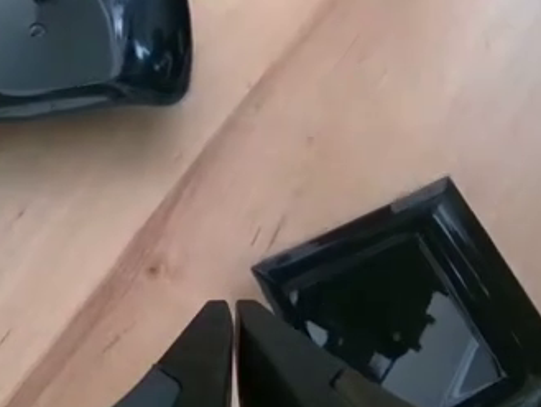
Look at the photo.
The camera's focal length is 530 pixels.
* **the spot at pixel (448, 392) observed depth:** 14.4 cm
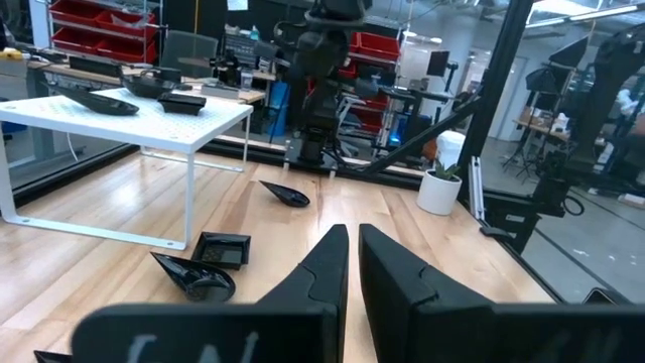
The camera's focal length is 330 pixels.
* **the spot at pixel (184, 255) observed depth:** 38.9 cm
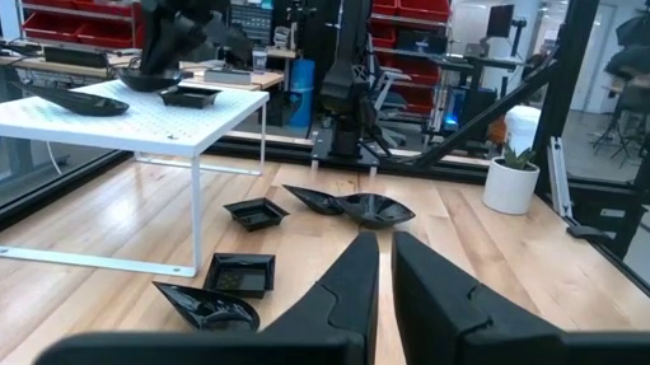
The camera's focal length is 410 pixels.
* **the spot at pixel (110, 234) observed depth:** 47.4 cm
